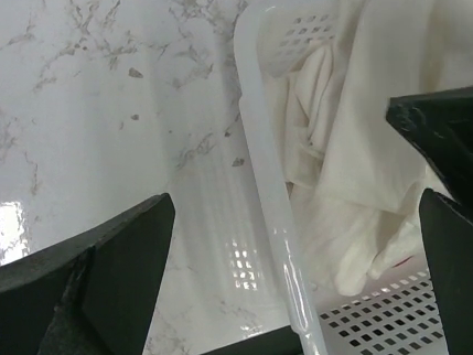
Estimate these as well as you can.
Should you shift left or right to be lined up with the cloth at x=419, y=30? Right
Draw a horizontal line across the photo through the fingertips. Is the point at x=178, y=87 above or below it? Above
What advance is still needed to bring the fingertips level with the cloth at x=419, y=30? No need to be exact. 12cm
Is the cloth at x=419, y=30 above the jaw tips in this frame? Yes
